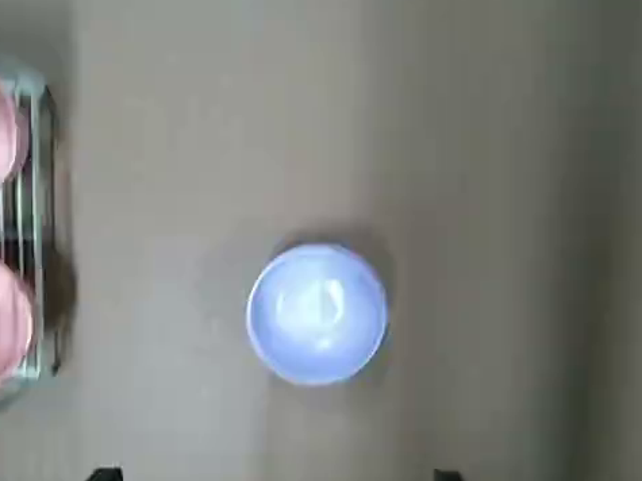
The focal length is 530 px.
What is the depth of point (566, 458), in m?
0.588
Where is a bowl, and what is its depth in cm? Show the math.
Position in the image: (316, 307)
Opposite edges: (316, 243), (316, 385)
Span in pixels = 385 − 243 = 142 px
Actual span ≈ 14.4 cm
Depth = focal length × actual span ÷ span in pixels = 530 × 14.4 ÷ 142 = 53.7 cm
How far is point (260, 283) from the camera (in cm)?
53.1
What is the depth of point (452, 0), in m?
0.513
